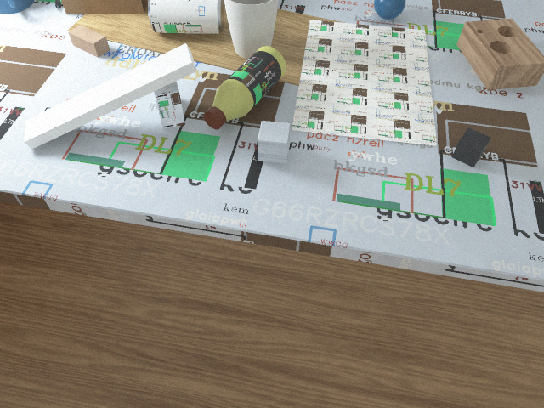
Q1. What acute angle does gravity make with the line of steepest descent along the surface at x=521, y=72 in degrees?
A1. 0 degrees.

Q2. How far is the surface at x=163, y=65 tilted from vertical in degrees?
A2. 71 degrees.

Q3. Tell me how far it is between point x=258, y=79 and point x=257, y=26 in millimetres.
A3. 109 mm.

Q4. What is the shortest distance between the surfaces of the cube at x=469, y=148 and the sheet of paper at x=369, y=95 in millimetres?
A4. 25 mm.

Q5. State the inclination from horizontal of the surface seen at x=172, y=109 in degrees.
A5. 90 degrees.

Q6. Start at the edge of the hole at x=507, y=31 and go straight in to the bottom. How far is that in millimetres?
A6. 16 mm.

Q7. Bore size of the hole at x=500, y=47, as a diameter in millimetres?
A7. 34 mm.

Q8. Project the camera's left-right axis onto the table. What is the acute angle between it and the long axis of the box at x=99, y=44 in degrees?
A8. 34 degrees.

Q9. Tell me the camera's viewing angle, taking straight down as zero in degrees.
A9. 37 degrees.

